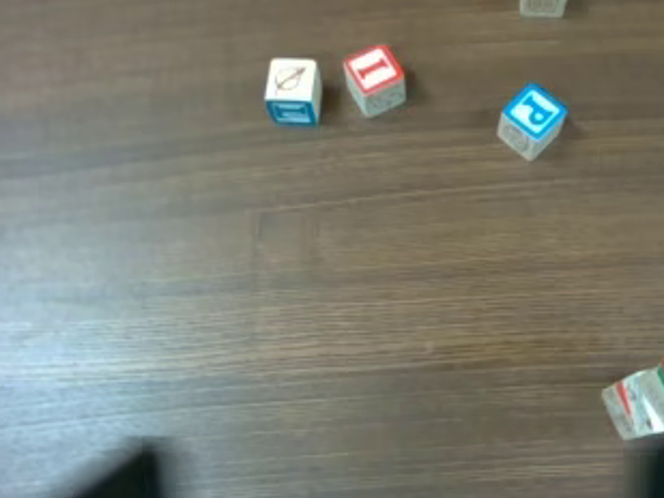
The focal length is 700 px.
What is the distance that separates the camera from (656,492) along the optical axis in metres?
0.09

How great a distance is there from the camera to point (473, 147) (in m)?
0.45

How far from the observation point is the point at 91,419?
0.42 m

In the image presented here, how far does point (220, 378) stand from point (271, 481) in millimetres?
66

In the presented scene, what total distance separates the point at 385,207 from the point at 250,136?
0.10 m

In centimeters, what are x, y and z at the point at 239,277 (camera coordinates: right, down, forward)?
(-5.4, 1.7, 43.7)

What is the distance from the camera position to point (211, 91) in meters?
0.48

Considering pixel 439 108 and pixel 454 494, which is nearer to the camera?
pixel 454 494

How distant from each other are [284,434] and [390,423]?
0.196 ft

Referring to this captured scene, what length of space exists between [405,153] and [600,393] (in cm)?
19.1

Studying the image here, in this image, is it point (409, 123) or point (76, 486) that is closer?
point (76, 486)

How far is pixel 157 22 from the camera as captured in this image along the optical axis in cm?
51.0

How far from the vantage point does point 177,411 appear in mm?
416

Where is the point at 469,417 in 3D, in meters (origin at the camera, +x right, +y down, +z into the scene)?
(0.079, 0.095, 0.391)

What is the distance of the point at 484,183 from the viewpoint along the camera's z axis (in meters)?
0.44

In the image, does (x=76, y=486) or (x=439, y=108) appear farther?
(x=439, y=108)

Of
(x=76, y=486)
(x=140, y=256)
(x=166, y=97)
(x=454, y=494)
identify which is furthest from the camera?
(x=166, y=97)

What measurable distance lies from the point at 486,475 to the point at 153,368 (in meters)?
0.20

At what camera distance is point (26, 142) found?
1.608 ft

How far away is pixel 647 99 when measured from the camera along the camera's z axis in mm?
440

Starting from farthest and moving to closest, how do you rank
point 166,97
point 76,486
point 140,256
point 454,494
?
point 166,97 > point 140,256 > point 76,486 > point 454,494

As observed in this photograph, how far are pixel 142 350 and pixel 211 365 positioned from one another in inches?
1.69

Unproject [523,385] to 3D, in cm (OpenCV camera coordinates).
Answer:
(11.0, 7.8, 39.2)
